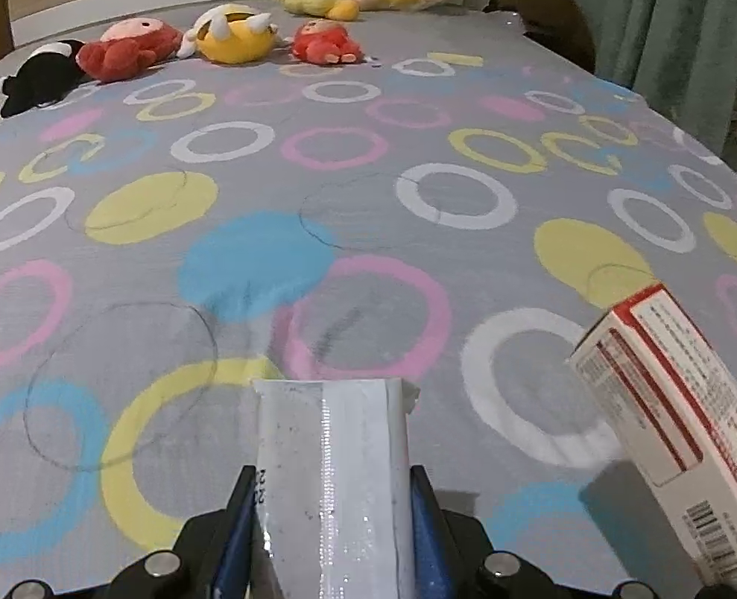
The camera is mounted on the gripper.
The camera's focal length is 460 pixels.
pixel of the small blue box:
not in view
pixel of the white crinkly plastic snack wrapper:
x=334, y=533
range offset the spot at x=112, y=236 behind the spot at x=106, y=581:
0.166 m
